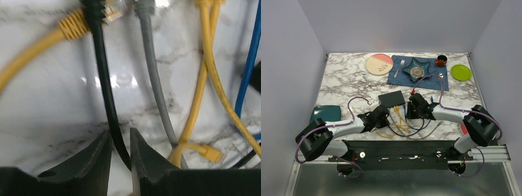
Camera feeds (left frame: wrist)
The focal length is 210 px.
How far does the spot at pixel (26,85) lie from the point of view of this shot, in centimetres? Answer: I'd say 11.6 centimetres.
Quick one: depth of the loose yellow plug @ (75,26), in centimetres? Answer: The camera is 10.9 centimetres from the loose yellow plug @ (75,26).
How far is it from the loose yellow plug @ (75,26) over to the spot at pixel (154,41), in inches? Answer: Straight line: 2.2 inches.
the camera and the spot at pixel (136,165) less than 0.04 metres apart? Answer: Nope
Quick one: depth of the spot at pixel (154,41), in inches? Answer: Close to 5.7 inches.
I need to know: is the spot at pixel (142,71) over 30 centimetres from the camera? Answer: Nope
